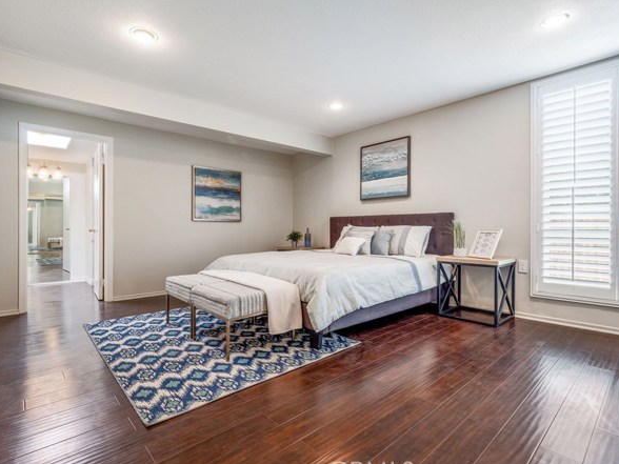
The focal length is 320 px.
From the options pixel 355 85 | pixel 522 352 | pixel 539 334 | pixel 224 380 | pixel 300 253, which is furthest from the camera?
pixel 300 253

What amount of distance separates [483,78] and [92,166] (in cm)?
619

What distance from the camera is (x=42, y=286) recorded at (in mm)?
5400

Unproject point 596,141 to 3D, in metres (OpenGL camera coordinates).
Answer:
(2.68, 0.85, -2.95)

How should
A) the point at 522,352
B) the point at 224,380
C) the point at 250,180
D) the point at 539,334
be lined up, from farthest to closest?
the point at 250,180 > the point at 539,334 > the point at 522,352 > the point at 224,380

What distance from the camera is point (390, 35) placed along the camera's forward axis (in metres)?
2.57

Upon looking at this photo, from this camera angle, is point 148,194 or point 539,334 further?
point 148,194

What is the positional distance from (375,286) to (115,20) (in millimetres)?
2999

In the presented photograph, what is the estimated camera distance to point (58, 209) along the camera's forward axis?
1215 centimetres

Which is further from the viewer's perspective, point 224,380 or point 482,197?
point 482,197

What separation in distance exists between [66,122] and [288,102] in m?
2.76

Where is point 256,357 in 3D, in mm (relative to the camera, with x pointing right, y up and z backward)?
(-408, -965, -2450)

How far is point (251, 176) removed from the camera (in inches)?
228

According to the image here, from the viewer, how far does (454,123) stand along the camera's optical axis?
399cm

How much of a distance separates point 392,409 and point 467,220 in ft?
9.32

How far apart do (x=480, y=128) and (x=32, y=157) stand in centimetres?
769

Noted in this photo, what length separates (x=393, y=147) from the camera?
462cm

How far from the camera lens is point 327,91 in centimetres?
365

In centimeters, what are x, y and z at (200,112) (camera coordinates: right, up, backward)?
(-134, 148, -396)

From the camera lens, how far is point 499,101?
11.9 feet

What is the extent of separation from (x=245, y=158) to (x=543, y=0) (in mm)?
4495

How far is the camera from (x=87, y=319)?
348 cm

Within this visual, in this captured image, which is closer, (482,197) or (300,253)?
(482,197)
